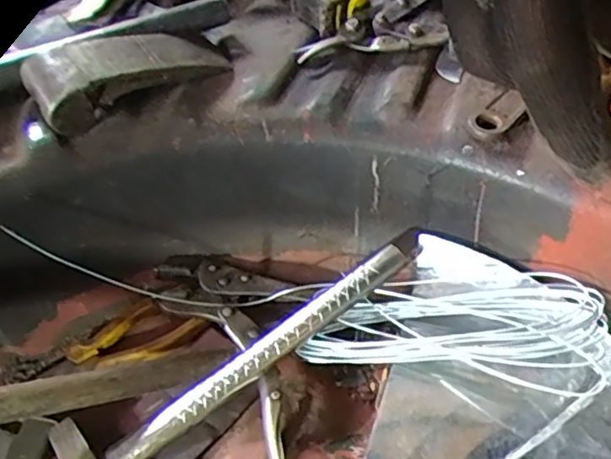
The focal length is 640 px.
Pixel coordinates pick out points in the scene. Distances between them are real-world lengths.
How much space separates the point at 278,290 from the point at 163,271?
10.0cm

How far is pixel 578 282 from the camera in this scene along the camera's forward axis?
0.449 meters

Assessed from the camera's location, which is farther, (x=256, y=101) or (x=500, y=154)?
(x=256, y=101)

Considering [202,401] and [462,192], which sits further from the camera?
[462,192]

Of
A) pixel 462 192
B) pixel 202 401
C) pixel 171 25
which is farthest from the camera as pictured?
pixel 171 25

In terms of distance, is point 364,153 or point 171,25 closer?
point 364,153

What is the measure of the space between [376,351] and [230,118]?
212 mm

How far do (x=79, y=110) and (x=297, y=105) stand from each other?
0.168 meters

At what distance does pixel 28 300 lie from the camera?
51.1 centimetres

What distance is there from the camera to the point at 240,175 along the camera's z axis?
525 mm

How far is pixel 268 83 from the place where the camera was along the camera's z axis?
0.525 meters

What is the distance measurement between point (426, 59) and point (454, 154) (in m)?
0.111

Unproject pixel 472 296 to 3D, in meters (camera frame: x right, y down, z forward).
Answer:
(0.125, 0.050, 0.480)

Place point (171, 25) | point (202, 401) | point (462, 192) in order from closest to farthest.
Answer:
point (202, 401) < point (462, 192) < point (171, 25)

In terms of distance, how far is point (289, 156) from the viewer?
1.657 ft

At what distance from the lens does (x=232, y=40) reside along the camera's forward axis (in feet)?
1.957

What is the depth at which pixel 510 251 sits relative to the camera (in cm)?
48.6

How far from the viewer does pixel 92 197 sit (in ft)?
1.653

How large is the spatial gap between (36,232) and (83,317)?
0.083 metres

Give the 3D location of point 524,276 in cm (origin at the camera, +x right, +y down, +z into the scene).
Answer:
(15.9, 3.4, 46.5)

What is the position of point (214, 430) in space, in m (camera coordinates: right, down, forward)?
(-0.063, 0.140, 0.445)

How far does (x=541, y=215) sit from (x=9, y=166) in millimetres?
391

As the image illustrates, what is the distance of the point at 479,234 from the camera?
49.5 cm
